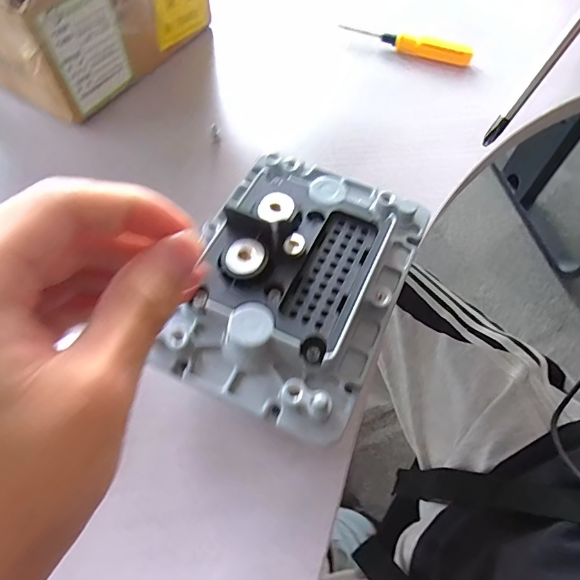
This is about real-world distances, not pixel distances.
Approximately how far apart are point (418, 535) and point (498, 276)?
0.84m

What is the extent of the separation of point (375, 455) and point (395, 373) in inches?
18.00

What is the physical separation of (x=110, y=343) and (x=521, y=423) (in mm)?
428

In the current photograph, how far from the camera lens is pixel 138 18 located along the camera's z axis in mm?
338

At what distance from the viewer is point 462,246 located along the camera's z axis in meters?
1.14

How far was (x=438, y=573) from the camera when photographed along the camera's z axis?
364 millimetres

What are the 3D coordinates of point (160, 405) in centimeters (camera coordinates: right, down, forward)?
(-7.0, 6.2, 23.2)

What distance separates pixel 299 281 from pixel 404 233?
7.6cm

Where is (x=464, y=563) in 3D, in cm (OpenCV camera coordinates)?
(14.2, 22.3, 34.9)

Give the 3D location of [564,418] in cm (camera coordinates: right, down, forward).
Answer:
(27.1, 12.7, 42.3)

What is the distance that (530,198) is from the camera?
120.4 cm

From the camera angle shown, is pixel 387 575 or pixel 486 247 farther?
pixel 486 247

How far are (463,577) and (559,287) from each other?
958 mm

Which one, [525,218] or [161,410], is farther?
[525,218]

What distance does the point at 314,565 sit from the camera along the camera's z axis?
20.0 centimetres

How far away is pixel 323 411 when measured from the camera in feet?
0.61

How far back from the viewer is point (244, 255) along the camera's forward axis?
21.0cm

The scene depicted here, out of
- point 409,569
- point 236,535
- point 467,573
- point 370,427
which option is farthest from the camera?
point 370,427

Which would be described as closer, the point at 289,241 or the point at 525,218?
the point at 289,241

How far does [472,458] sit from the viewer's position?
0.43 metres

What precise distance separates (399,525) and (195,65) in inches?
20.23

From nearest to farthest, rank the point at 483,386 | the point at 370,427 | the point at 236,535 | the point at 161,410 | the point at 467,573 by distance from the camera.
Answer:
the point at 236,535 < the point at 161,410 < the point at 467,573 < the point at 483,386 < the point at 370,427

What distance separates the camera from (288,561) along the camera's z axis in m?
0.20
